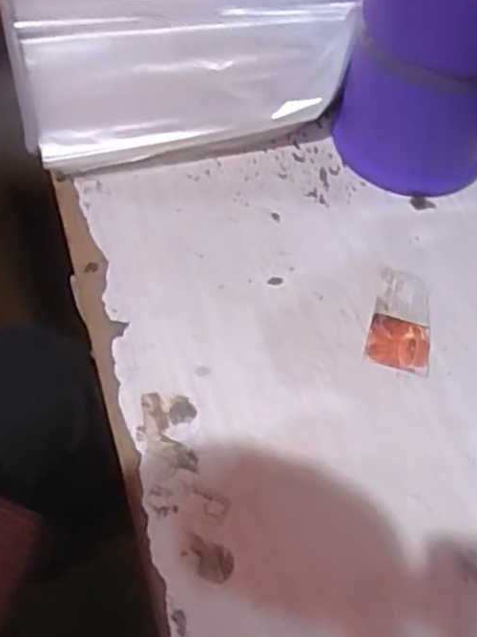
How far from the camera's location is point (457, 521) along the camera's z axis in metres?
0.509

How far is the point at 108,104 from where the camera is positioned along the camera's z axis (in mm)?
683

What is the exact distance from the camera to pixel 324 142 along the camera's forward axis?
70.0 centimetres

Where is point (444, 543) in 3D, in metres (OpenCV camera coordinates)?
(0.150, 0.164, 0.499)

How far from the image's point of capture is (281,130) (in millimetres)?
681

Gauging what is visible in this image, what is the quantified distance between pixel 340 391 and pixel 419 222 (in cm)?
19.9

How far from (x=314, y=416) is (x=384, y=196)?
24.9cm

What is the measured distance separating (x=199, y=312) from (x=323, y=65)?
0.303 m

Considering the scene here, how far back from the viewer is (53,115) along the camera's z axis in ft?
2.230

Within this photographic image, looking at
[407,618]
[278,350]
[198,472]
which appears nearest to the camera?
[407,618]

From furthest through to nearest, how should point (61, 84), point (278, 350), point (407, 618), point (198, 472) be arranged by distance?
1. point (61, 84)
2. point (278, 350)
3. point (198, 472)
4. point (407, 618)

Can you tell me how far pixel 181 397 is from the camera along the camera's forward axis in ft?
1.816

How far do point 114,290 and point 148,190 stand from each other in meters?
0.118

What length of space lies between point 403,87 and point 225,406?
0.333 metres

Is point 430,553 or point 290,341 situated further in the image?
point 290,341

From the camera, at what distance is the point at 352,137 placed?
0.681 metres

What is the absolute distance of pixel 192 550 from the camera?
492 mm

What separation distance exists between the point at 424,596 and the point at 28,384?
0.340m

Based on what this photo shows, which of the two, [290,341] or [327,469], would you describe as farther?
[290,341]

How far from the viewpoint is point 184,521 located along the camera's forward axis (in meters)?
0.502

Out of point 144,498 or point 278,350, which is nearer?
point 144,498

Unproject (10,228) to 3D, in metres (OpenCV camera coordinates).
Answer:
(-0.310, -0.123, 0.987)

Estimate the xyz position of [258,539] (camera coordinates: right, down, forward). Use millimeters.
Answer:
(14, 157, 497)
